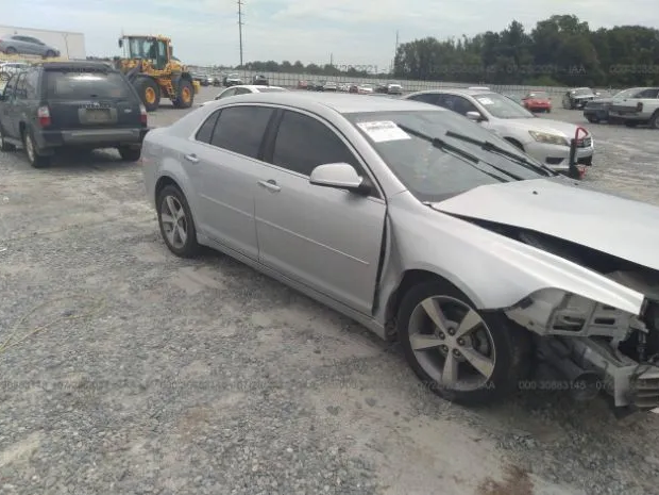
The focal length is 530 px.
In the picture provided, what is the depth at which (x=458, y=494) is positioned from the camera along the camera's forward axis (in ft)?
7.42

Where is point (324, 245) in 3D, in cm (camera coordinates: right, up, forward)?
(-3, 1, 333)

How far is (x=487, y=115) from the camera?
923 cm

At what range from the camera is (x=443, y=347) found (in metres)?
2.85

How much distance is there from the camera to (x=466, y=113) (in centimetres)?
924

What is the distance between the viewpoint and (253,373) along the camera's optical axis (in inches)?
124

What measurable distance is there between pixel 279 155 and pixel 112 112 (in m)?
6.54

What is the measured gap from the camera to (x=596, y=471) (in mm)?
2399

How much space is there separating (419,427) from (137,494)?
134cm

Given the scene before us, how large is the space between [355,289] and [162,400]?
125cm

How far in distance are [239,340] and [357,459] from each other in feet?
4.44

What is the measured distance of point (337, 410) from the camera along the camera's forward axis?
2.81 metres

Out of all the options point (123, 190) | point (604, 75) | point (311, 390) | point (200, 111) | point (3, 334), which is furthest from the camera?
point (604, 75)

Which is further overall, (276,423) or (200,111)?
(200,111)

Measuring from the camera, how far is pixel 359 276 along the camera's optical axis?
3155 millimetres

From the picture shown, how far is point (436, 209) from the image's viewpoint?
2.88 meters

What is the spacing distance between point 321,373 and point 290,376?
0.18 meters

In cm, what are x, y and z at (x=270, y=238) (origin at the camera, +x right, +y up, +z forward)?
(-42, 6, 377)

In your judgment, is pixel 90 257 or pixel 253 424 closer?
pixel 253 424

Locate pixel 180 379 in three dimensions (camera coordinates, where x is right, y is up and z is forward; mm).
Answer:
(-862, -761, 3076)

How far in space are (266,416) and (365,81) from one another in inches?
2790

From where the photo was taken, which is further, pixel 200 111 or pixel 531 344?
pixel 200 111

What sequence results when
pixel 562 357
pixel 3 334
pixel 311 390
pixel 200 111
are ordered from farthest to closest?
pixel 200 111, pixel 3 334, pixel 311 390, pixel 562 357
